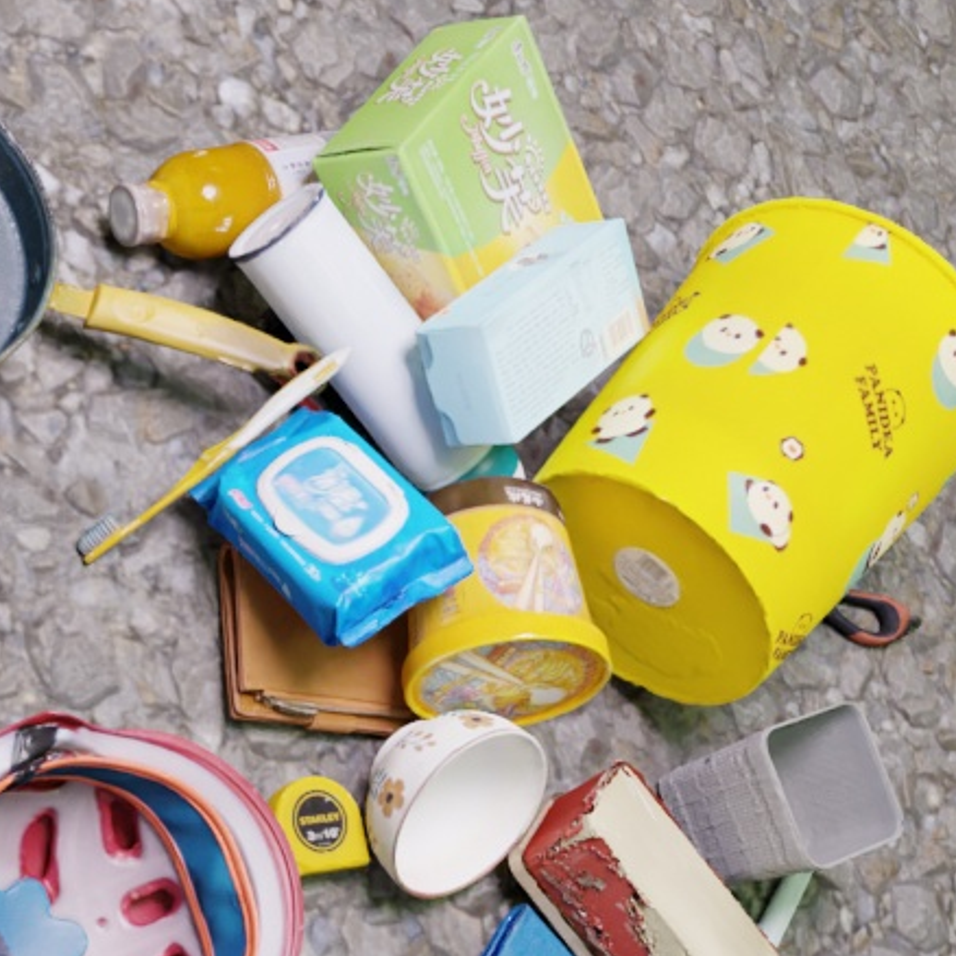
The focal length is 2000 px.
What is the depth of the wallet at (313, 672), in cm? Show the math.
Opposite edges: (220, 638), (408, 638)
Real size parallel to the image plane ≈ 10.9 cm
Size in pixels = 408 − 220 = 188 px
Distance from the camera = focal length × real size / size in pixels = 2000 × 10.9 / 188 = 116.0 cm
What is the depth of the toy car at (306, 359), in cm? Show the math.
Opposite edges: (266, 310), (367, 440)
Real size parallel to the image plane ≈ 10.0 cm
Size in pixels = √((367 − 266)² + (440 − 310)²) = 165 px
Distance from the camera = focal length × real size / size in pixels = 2000 × 10.0 / 165 = 121.2 cm
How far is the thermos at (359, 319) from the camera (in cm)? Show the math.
Opposite edges: (268, 208), (469, 475)
Real size parallel to the image plane ≈ 19.8 cm
Size in pixels = √((469 − 268)² + (475 − 208)²) = 334 px
Distance from the camera = focal length × real size / size in pixels = 2000 × 19.8 / 334 = 118.6 cm
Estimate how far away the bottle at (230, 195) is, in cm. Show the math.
Opposite edges: (105, 214), (310, 178)
Real size parallel to the image plane ≈ 12.6 cm
Size in pixels = √((310 − 105)² + (214 − 178)²) = 208 px
Distance from the camera = focal length × real size / size in pixels = 2000 × 12.6 / 208 = 121.2 cm
